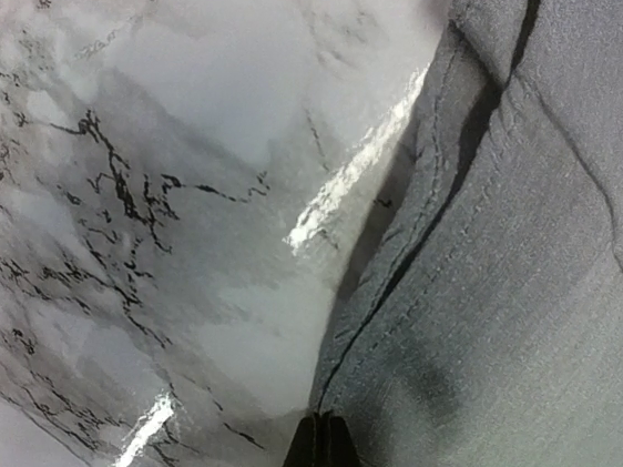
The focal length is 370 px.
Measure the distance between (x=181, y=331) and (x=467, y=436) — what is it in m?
0.093

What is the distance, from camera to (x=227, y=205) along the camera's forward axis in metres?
0.080

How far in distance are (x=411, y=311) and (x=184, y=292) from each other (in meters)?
0.054

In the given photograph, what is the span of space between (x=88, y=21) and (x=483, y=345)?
0.430 ft

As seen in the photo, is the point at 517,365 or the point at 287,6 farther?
the point at 517,365

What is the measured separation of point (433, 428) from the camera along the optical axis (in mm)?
97

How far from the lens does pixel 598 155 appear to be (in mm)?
85

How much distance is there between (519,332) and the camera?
0.094m

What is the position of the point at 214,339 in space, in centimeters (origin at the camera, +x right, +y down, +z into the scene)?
(-2.3, 2.5, 8.5)

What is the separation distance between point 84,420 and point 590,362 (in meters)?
0.167

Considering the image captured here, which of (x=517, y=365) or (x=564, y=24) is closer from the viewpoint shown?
(x=564, y=24)

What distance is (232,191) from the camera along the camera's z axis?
80 millimetres

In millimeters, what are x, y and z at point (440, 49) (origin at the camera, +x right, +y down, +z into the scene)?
(31, -45, 80)

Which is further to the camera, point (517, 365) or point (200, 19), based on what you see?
point (517, 365)

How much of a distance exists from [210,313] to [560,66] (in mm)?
111

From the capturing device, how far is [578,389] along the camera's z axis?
106 mm

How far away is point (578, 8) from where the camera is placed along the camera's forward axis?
76 millimetres

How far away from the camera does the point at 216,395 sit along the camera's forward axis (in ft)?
0.288

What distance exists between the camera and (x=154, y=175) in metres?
0.076

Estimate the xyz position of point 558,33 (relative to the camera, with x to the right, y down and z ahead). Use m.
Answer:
(0.067, -0.055, 0.077)
